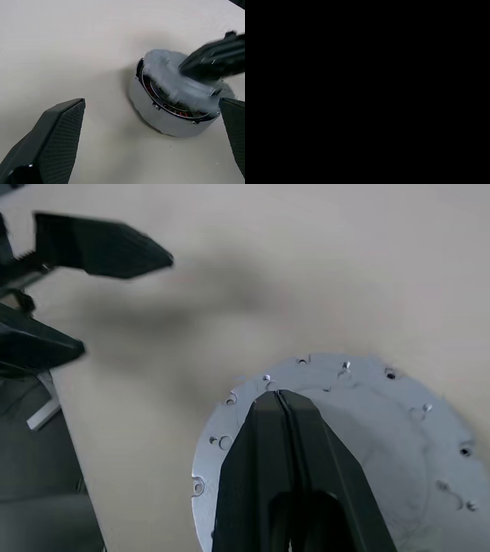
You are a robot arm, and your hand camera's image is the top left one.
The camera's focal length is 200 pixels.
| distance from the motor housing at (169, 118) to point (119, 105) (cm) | 5 |
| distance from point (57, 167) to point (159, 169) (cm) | 11 |
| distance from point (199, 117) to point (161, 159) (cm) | 5 |
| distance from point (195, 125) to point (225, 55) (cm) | 6 |
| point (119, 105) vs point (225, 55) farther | point (119, 105) |
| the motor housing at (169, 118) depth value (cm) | 16 |
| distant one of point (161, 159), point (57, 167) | point (161, 159) |
